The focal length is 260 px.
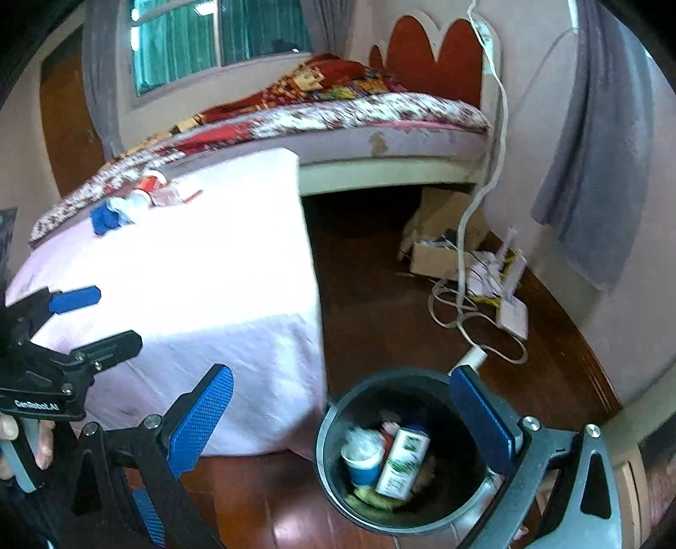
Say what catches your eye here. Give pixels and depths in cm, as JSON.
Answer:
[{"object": "carton", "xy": [402, 462], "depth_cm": 36.7}]

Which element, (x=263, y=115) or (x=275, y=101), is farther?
(x=275, y=101)

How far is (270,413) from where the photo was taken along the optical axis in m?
0.33

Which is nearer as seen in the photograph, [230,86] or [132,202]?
[132,202]

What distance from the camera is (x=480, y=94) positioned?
63.4 cm

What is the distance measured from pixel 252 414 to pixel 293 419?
67 mm

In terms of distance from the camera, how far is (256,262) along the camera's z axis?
23.2cm

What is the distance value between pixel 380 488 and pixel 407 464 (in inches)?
2.64

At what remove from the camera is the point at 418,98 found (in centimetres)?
65.0

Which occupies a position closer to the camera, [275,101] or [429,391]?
[429,391]

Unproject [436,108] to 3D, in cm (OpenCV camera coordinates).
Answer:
(30.7, -58.7, 64.2)

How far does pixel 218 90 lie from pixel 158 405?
2.16 m

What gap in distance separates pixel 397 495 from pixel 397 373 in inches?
9.36

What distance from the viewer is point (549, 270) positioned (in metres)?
0.65

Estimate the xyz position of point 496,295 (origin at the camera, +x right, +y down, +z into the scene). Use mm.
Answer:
(491, 15, 714)

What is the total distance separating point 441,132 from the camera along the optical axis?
0.68 metres

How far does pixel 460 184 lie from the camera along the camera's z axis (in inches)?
34.74

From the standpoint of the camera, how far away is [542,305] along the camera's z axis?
677 mm
